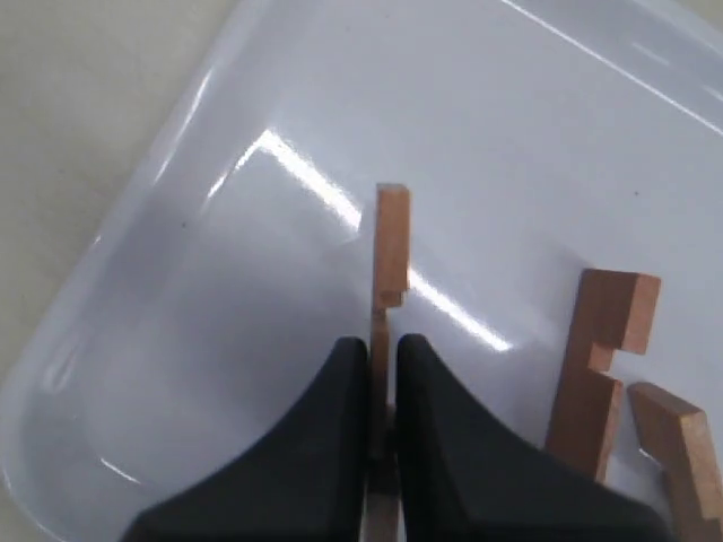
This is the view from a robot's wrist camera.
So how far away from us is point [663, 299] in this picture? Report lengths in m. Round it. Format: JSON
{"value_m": 0.15}
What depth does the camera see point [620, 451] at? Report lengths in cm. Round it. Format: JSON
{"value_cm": 15}
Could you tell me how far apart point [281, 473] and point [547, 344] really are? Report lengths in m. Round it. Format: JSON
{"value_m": 0.10}
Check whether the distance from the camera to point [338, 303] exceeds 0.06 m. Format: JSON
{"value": true}
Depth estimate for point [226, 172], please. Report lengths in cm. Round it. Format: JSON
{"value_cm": 15}
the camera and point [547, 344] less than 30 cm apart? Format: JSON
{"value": true}
